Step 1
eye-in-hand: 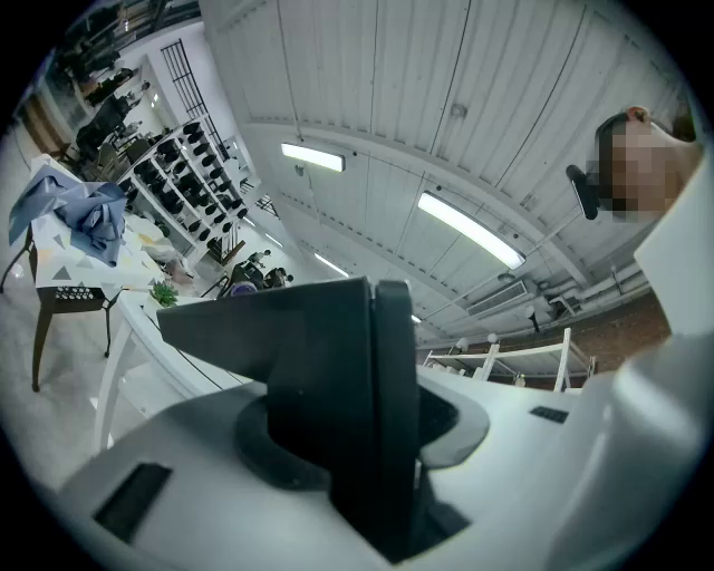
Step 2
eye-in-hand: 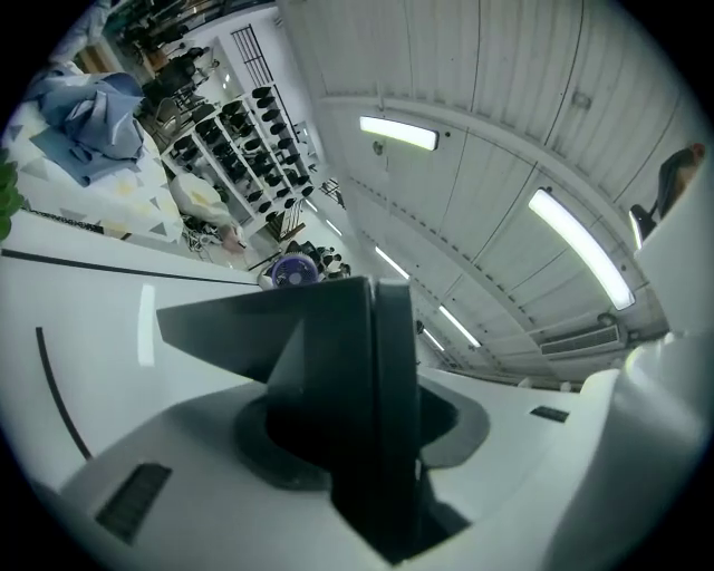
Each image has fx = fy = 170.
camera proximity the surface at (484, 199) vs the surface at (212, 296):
surface at (212, 296)
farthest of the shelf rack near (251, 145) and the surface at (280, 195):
surface at (280, 195)
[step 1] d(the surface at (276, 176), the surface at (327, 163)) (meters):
2.59
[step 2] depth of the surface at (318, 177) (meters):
3.51
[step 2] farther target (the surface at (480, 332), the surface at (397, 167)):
surface at (480, 332)
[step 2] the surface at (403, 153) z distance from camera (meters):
2.16
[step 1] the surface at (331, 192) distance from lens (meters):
2.97
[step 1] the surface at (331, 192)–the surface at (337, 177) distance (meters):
0.43
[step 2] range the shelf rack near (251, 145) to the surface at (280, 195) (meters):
1.05
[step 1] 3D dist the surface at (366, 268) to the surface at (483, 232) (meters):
3.43
